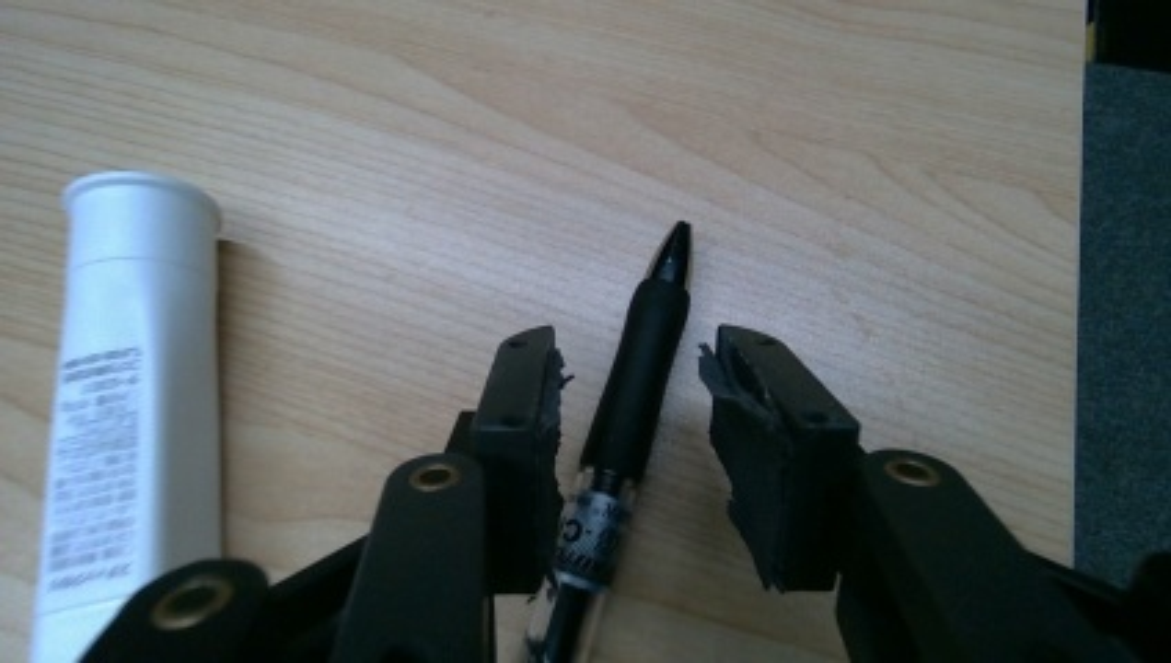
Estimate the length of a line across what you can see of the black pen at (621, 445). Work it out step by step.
Actual size ≈ 1.1 cm
Edges: (590, 436), (648, 454)
Apparent size = √((648 - 590)² + (454 - 436)²) = 61 px
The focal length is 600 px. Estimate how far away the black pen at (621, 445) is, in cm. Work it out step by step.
Distance = focal length × actual size / apparent size = 600 × 1.1 / 61 = 10.8 cm
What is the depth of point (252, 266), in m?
0.136
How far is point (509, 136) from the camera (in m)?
0.146
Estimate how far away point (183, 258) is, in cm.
11.6
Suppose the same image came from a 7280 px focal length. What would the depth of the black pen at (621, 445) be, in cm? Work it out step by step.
Distance = focal length × actual size / apparent size = 7280 × 1.1 / 61 = 131.3 cm
